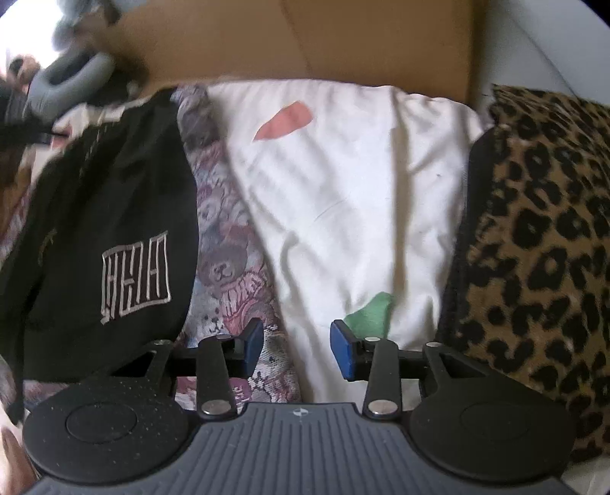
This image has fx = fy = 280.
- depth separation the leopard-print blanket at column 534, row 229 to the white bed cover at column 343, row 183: 125 mm
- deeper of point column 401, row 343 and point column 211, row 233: point column 211, row 233
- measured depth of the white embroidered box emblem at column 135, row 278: 229 mm
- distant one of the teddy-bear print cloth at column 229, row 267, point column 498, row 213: the teddy-bear print cloth at column 229, row 267
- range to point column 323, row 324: 185 mm
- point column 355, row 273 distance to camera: 197 mm
